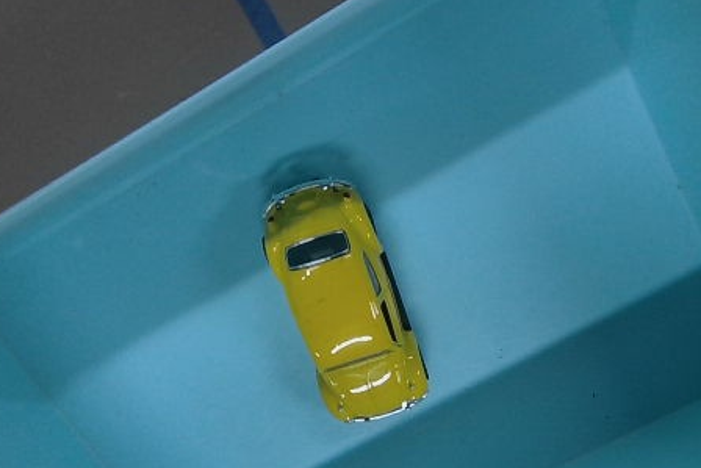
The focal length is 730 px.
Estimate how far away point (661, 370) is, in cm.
33.7
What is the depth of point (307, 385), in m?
0.338
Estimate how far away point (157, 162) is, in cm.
30.1
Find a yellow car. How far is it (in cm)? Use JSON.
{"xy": [324, 249], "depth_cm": 27.7}
